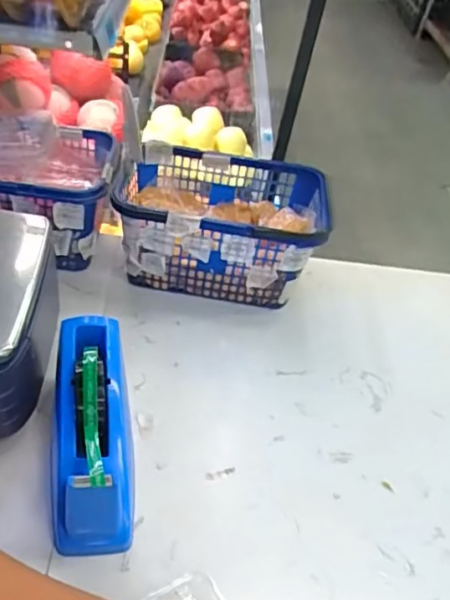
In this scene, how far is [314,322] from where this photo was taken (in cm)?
77.3

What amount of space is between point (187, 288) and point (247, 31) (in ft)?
6.099

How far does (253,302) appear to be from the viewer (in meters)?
0.772

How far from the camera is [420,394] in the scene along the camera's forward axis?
70.3 centimetres

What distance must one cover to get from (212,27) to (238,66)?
458mm

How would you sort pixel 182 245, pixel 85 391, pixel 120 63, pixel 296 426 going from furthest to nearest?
pixel 120 63 → pixel 182 245 → pixel 296 426 → pixel 85 391

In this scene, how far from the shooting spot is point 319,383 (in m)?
0.691

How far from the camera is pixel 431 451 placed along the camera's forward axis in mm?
635

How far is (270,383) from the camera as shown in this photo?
2.206ft

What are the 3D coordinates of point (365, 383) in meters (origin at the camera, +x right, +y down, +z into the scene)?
(0.172, 0.104, 0.704)

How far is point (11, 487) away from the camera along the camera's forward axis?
52.6 cm

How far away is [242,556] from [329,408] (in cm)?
22.5

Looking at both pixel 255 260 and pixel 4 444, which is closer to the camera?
pixel 4 444

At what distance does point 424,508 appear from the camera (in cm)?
57.6

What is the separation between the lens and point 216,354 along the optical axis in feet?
2.276

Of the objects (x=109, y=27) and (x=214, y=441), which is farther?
(x=109, y=27)

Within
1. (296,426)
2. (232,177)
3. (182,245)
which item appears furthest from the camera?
(232,177)

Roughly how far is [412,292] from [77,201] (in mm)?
492

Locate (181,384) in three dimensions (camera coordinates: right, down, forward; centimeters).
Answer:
(-5.0, 10.0, 64.9)

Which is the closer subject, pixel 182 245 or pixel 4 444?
pixel 4 444

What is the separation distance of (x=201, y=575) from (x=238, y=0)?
102.40 inches

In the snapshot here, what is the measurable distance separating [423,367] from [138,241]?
0.397m

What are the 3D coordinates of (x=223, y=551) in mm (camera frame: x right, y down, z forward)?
(-1, 230, 492)
